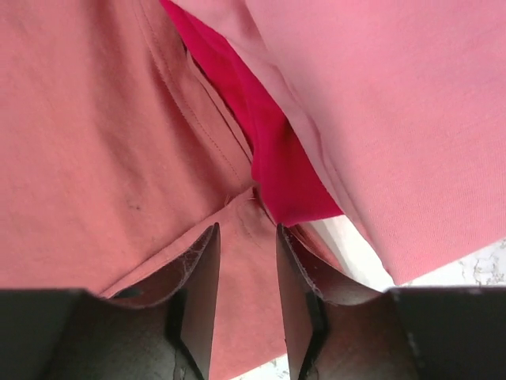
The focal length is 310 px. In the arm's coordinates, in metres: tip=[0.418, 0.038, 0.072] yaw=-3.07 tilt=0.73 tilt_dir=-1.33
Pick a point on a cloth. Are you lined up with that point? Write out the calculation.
Cloth: pixel (389, 89)
Spot straight below the gripper: (261, 209)
Offset right in the picture ≈ 0.054 m
Offset up in the picture ≈ 0.061 m
Picture right, in the arm's axes = (cos(yaw), sin(yaw)) = (cos(-3.07), sin(-3.07)) = (-0.997, -0.072)
Picture up, in the arm's axes = (-sin(yaw), cos(yaw)) = (0.072, -0.997)
Move = offset right * picture right + offset up * picture up = 0.054 * (-0.997, -0.072) + 0.061 * (0.072, -0.997) = (-0.049, -0.065) m
New position = tip + move = (0.418, 0.038) + (-0.049, -0.065) = (0.369, -0.027) m
Length of the move = sqrt((-0.049)^2 + (-0.065)^2) = 0.081 m
Lined up (within 0.02 m)? 0.081 >= 0.02, so no
